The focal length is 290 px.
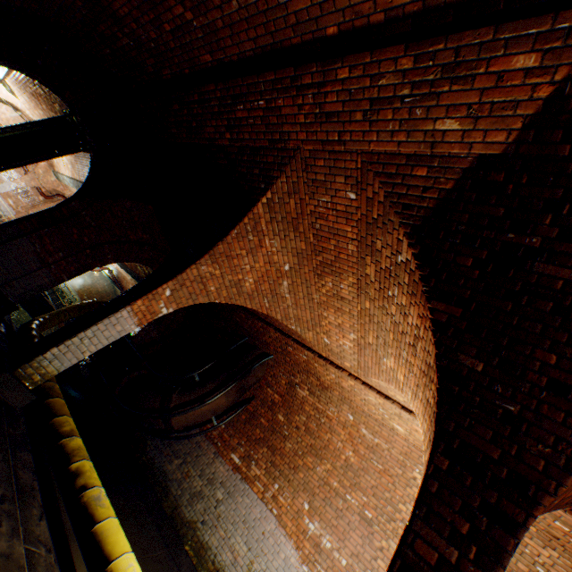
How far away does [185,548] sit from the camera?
6008 mm

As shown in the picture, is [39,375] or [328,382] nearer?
[39,375]

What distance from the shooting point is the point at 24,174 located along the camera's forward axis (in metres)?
17.5

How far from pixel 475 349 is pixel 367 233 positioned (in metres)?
1.79

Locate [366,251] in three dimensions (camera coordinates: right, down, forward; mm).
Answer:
(1074, -457, 3799)

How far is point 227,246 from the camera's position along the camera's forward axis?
4.99m

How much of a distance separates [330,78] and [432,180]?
145 cm

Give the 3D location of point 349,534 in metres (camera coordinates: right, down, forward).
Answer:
(1.28, 4.97, 5.73)

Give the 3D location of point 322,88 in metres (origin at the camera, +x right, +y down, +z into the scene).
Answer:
(0.38, -2.07, 3.00)

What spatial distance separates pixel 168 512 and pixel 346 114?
28.1 feet

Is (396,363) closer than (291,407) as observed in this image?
Yes

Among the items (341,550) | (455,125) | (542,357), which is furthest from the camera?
(341,550)

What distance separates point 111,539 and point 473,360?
454 cm

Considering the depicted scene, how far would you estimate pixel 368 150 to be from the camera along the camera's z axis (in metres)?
3.10

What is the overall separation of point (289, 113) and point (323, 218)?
1385 mm

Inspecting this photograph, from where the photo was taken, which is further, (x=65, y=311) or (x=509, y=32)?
(x=65, y=311)

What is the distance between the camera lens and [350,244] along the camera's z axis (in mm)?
3986

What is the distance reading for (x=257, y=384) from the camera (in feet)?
27.2

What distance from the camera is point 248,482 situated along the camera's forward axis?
269 inches

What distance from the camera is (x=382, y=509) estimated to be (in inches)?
225

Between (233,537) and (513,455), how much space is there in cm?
636

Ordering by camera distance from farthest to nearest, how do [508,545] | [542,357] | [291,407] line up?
[291,407] > [542,357] > [508,545]

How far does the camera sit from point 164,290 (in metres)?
4.97
